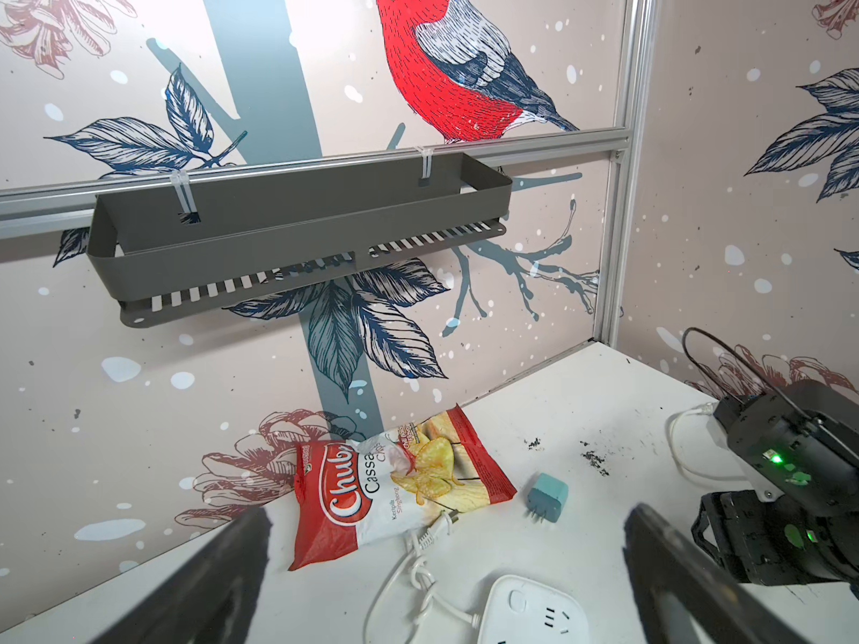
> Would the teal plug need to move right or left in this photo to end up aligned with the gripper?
left
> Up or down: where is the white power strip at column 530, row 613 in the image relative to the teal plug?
down
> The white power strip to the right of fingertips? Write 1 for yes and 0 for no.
1
